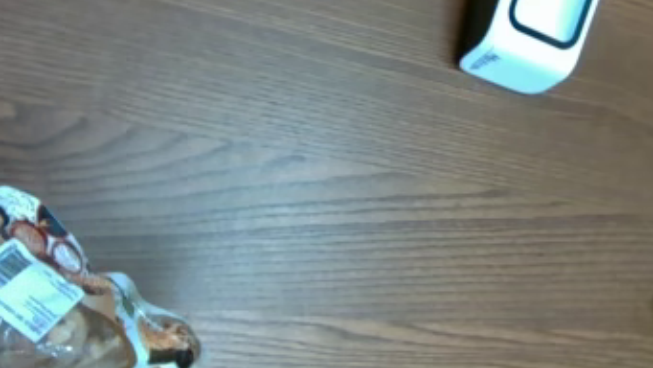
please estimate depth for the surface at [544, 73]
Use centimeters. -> roughly 50.4 cm
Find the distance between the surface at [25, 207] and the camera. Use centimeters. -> roughly 37.7 cm
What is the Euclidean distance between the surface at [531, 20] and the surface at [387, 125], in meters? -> roughly 0.143 m
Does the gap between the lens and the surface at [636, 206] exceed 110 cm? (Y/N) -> N
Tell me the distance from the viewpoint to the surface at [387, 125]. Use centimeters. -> roughly 50.9 cm
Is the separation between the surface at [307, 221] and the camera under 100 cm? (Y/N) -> Y
